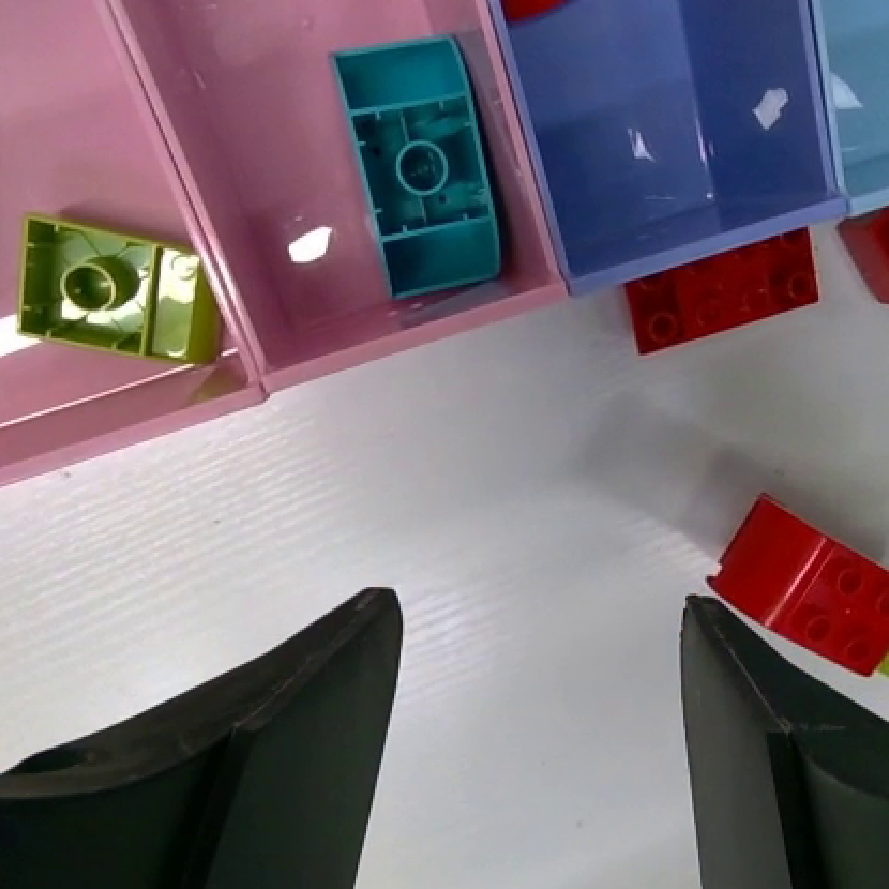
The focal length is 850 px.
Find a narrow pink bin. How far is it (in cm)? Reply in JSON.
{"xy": [232, 69], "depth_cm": 23.1}
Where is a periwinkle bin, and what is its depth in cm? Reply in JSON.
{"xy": [675, 123], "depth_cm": 26.2}
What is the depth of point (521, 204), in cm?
20.4
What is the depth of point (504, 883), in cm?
34.2
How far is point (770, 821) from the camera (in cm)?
7.8
